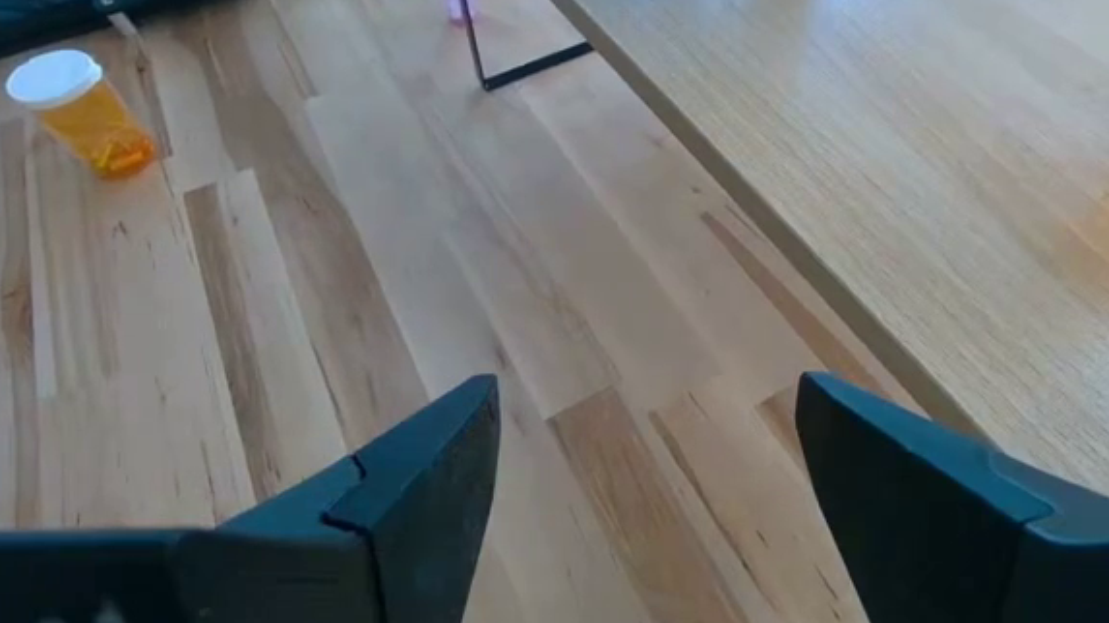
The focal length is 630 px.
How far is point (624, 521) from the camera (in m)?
0.273
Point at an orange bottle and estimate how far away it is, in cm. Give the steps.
Location: (59, 86)
Endpoints: (59, 140), (110, 85)
Size in the image = sqrt((110 - 59)^2 + (140 - 85)^2) = 75 px
Real size: about 4.6 cm
Depth = focal length * real size / size in the image = 630 * 4.6 / 75 = 38.6 cm
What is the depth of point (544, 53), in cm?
45.6
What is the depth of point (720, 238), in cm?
35.7
